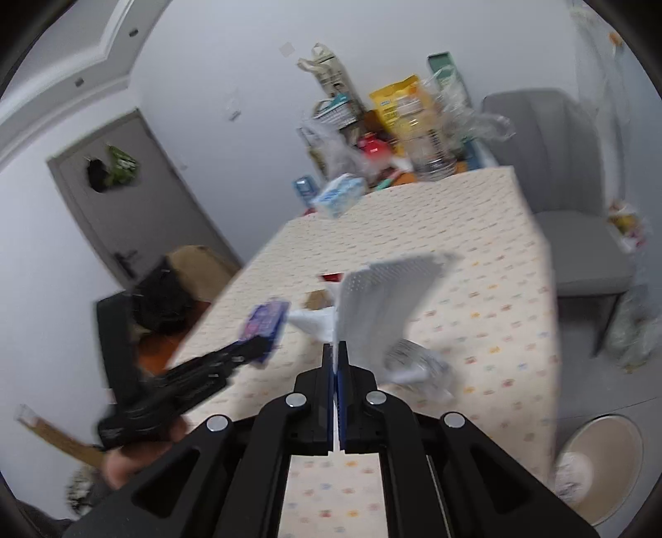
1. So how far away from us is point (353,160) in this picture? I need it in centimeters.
It's roughly 75.4 cm from the lens.
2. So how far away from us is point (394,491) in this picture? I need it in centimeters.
It's roughly 4.2 cm from the lens.
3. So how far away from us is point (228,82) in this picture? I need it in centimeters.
It's roughly 96.7 cm from the lens.
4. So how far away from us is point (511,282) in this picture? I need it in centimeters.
It's roughly 24.1 cm from the lens.
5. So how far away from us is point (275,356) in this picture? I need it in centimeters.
It's roughly 35.3 cm from the lens.
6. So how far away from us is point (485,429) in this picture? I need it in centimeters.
It's roughly 15.1 cm from the lens.
